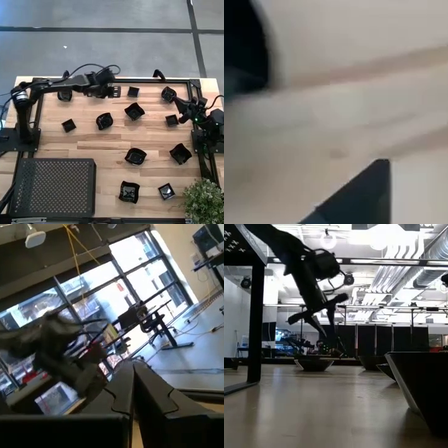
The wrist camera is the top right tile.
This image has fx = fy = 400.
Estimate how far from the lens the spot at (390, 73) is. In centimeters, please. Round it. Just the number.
20

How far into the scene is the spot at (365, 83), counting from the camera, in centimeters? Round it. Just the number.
19

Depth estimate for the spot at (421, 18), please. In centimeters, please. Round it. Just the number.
20

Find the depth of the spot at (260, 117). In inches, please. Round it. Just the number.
7

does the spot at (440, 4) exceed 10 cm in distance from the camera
Yes.

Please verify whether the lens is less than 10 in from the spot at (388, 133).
Yes.

